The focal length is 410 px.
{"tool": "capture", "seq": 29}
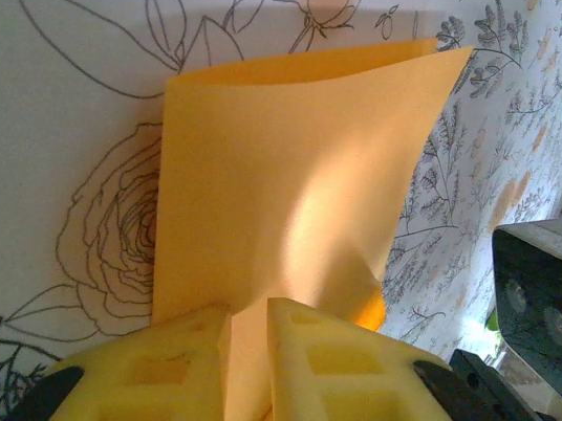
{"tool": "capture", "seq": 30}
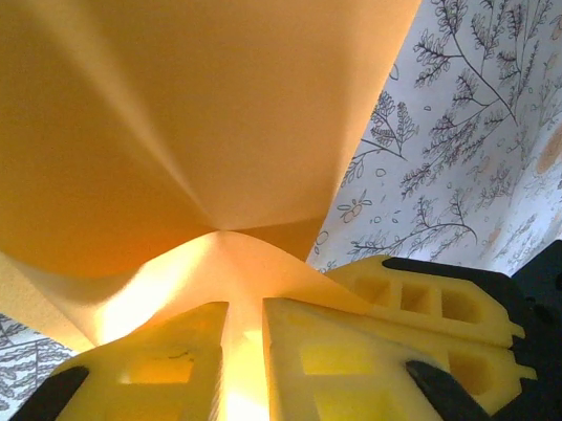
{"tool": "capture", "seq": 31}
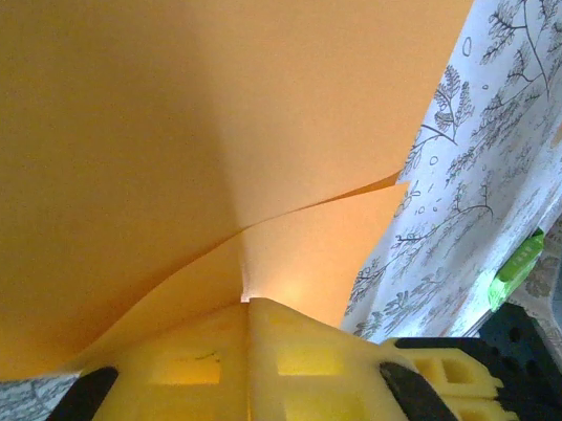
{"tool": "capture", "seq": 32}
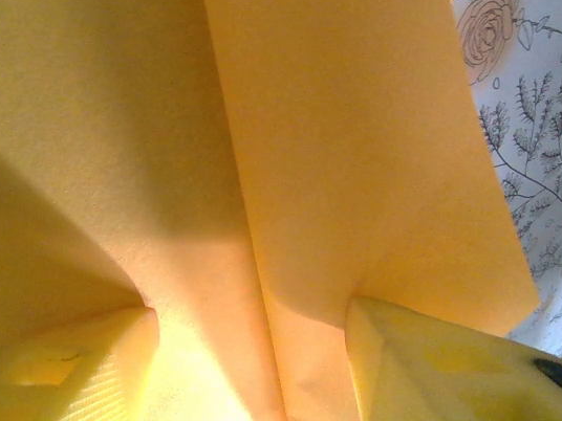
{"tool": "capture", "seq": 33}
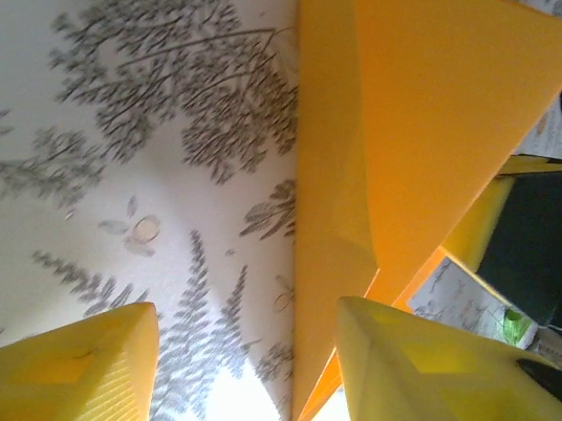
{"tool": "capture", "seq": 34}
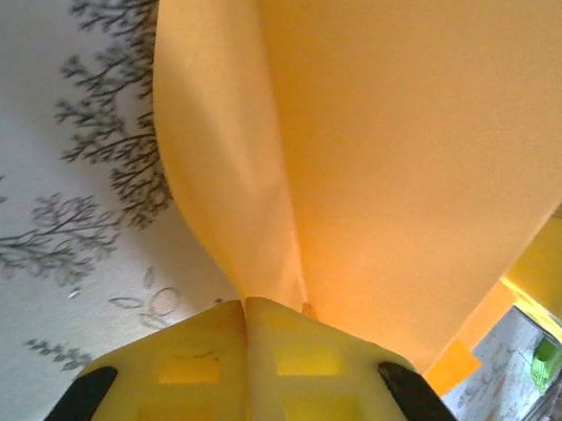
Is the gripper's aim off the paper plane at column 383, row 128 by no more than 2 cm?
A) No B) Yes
A
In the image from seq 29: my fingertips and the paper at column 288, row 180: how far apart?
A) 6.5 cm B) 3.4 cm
B
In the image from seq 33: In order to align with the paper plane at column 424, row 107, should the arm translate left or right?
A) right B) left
A
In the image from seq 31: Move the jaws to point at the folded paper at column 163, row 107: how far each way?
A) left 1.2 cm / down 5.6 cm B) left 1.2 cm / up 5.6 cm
B
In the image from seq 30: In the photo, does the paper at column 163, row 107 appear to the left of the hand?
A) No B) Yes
B
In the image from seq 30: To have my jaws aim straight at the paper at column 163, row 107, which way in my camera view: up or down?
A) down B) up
B
